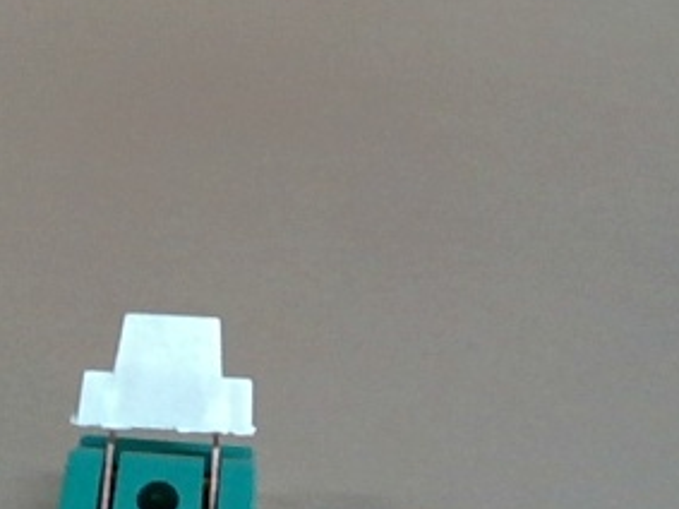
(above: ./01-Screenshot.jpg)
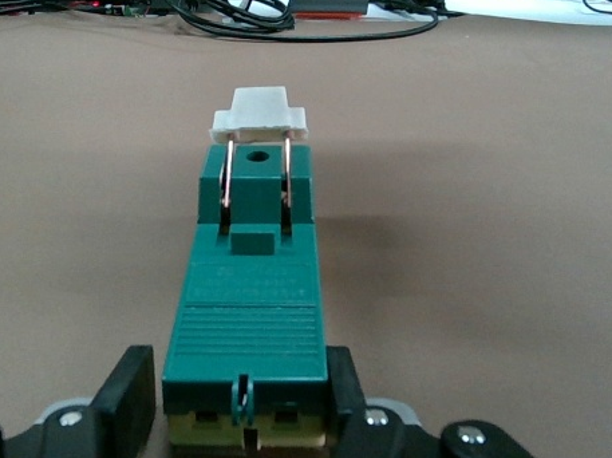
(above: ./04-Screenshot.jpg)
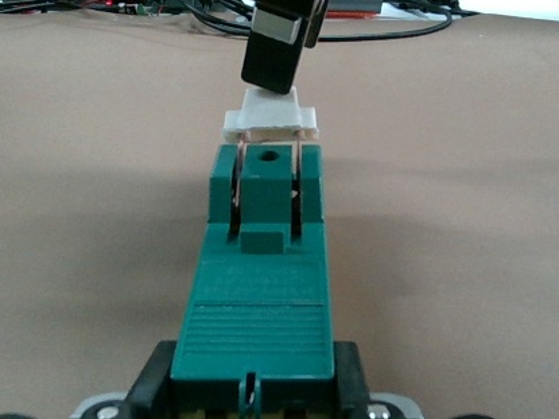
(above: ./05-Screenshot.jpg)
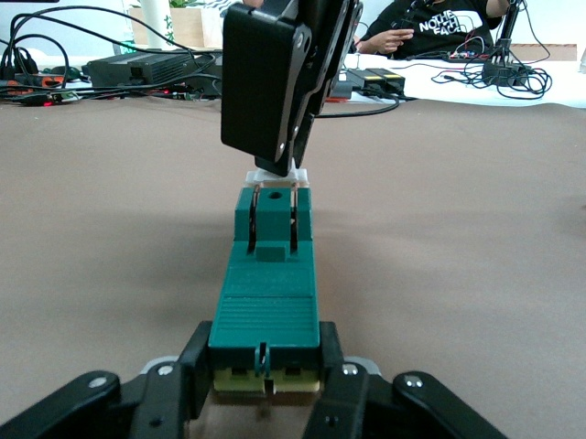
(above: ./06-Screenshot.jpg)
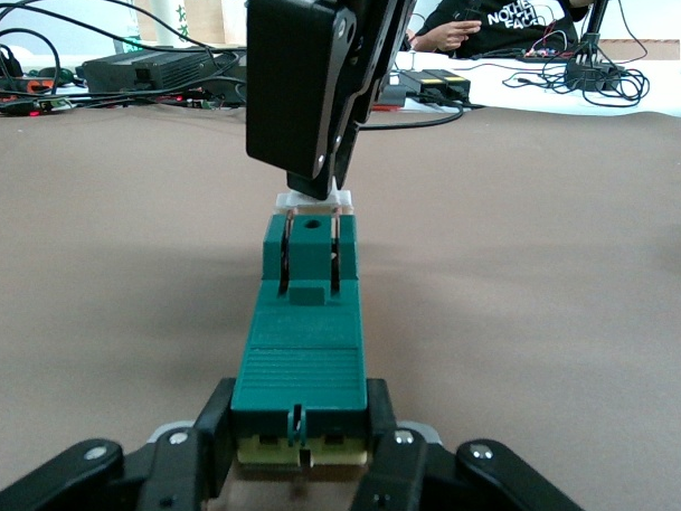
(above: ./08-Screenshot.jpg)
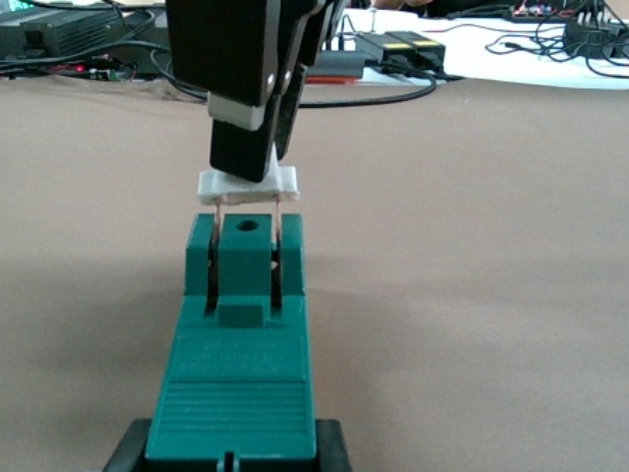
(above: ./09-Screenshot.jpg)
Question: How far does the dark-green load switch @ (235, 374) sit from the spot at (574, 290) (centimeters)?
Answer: 17.6

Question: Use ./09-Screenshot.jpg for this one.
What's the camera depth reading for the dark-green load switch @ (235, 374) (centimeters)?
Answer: 15.4

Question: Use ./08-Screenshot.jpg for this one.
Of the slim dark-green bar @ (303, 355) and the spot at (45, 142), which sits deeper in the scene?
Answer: spot at (45, 142)

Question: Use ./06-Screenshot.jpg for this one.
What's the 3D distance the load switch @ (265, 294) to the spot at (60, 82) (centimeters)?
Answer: 74.0

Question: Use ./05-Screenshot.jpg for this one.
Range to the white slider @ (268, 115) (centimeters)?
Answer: 21.3

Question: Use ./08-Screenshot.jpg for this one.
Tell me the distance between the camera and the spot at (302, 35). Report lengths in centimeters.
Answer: 14.6

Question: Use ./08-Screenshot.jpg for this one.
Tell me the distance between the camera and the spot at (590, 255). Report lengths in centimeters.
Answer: 27.0

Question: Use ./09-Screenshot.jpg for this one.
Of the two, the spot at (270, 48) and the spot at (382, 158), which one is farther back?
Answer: spot at (382, 158)

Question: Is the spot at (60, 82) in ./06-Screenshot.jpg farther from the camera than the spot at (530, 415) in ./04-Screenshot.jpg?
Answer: yes

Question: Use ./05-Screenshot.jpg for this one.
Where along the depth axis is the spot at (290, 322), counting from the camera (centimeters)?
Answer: 15.0

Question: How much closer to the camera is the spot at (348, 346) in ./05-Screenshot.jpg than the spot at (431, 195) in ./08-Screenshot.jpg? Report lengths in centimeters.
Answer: 19.5

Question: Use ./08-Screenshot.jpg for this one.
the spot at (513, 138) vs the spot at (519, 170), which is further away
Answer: spot at (513, 138)

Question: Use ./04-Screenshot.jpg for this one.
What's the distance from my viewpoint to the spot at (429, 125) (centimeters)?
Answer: 34.3

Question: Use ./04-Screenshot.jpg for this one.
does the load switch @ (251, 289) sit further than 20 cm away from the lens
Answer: no

